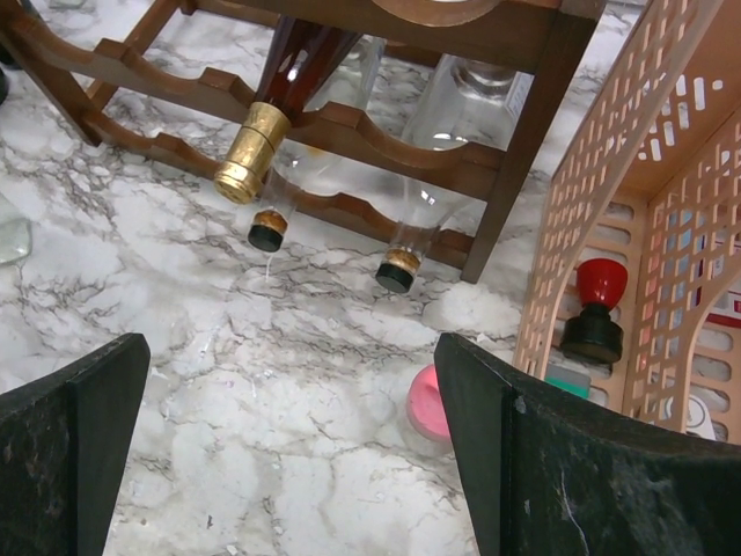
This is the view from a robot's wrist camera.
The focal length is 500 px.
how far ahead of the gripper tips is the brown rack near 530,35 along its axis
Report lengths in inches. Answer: The brown rack near 530,35 is 5.2 inches ahead.
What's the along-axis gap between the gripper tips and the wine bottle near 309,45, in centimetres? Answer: 25.7 centimetres from the fingertips.
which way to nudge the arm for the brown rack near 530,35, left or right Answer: Should be right.
